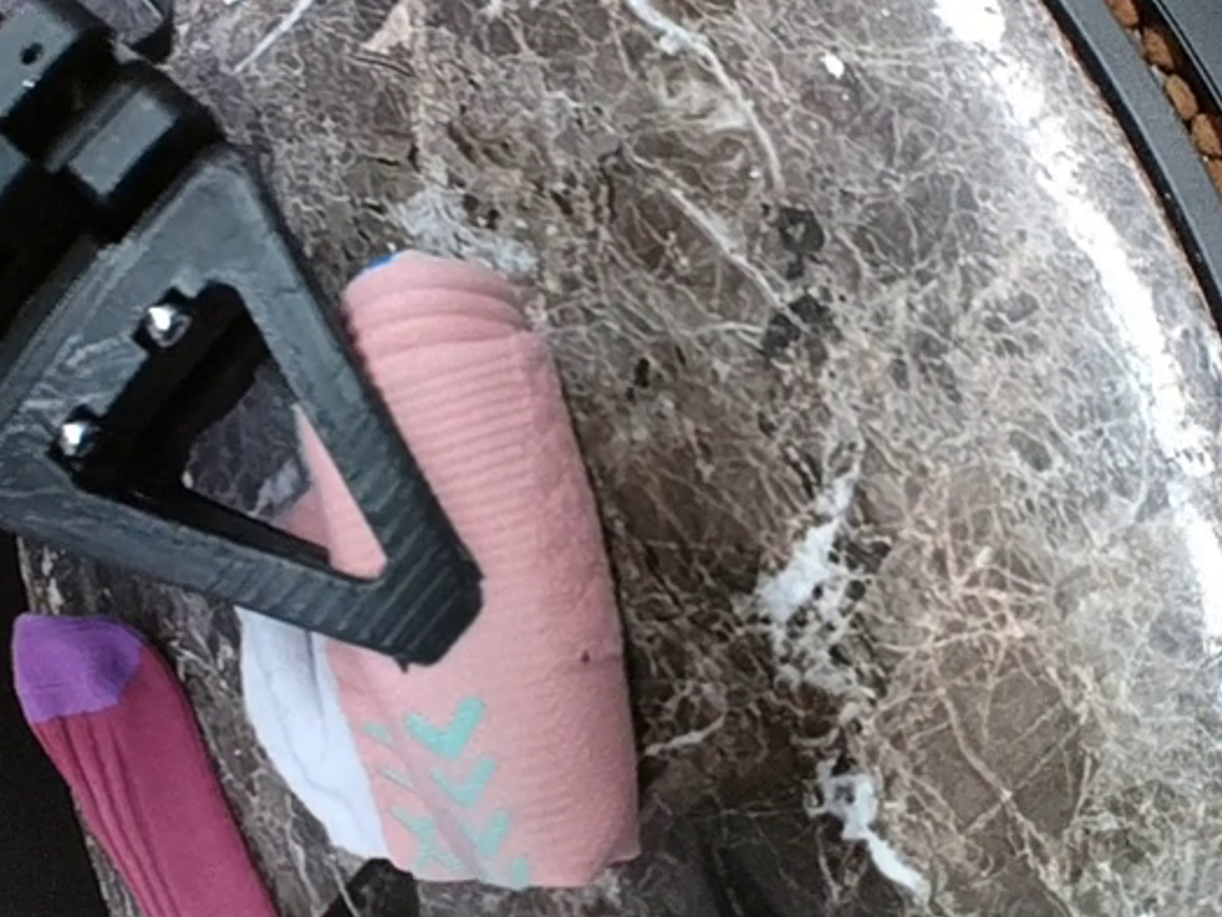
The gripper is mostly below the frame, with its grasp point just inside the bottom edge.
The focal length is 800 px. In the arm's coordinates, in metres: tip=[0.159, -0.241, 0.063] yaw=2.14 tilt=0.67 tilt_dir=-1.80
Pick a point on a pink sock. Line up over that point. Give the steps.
Pink sock: pixel (110, 712)
Going straight down, the gripper lands at: (691, 767)
Gap right in the image ~ -0.187 m
Gap up in the image ~ -0.017 m (measured parallel to the ground, though from here the point appears above the landing spot)
Image right, in the arm's axes = (cos(yaw), sin(yaw)) = (cos(2.14), sin(2.14)) = (-0.539, 0.842)
Image up, in the arm's axes = (-sin(yaw), cos(yaw)) = (-0.842, -0.539)
Move = gap right * image right + gap up * image up = -0.187 * (-0.539, 0.842) + (-0.017) * (-0.842, -0.539) = (0.115, -0.148) m
Target = tip + move = (0.159, -0.241) + (0.115, -0.148) = (0.274, -0.389) m
Distance to move = sqrt(0.115**2 + (-0.148)**2) = 0.187 m
Lined up before the move (within 0.02 m)? 0.187 >= 0.02, so no
